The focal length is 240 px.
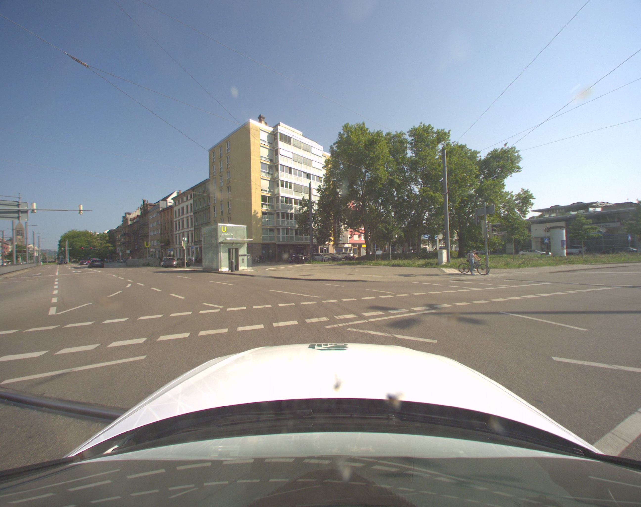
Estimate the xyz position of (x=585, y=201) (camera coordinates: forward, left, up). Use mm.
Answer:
(49531, -53894, 10314)

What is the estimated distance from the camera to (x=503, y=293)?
7.24 meters

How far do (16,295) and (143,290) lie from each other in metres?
4.85

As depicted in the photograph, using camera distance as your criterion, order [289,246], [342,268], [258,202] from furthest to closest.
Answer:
[289,246] → [258,202] → [342,268]

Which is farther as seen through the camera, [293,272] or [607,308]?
[293,272]

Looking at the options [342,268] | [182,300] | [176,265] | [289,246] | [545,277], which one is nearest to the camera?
[182,300]

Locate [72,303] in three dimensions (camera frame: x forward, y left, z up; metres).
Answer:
(7.10, 7.47, -1.49)

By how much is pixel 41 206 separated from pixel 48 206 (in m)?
0.38

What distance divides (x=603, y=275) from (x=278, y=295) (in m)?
15.4

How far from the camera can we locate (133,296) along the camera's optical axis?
769cm

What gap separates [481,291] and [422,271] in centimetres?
781

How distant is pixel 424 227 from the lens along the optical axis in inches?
1452

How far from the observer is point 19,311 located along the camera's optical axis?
242 inches

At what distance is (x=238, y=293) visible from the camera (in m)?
7.85

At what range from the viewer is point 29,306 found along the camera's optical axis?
6792mm

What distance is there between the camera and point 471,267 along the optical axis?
49.6ft

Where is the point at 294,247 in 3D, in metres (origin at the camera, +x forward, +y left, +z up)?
(44.99, 5.80, 0.78)

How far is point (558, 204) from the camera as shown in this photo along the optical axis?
55182 mm

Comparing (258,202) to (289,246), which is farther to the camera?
(289,246)

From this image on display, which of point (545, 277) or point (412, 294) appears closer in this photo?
point (412, 294)

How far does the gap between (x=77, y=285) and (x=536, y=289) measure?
740 inches

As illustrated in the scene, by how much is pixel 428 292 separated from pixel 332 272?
795 cm

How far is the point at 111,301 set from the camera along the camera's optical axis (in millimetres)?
7024
